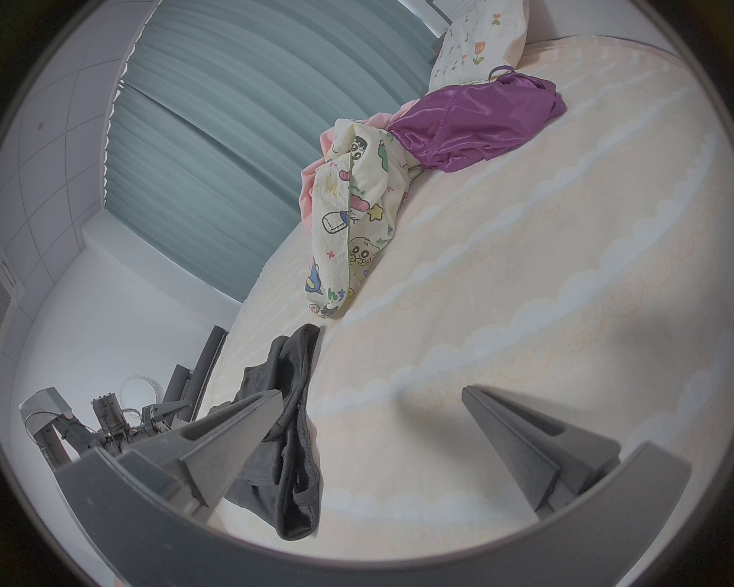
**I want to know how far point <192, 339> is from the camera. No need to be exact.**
74in

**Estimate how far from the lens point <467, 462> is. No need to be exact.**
3in

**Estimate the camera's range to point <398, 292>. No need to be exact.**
7in

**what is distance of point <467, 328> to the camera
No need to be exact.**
4in

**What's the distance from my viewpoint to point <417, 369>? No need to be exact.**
5in

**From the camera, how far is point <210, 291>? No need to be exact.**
86in

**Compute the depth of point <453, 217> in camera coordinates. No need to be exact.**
7in

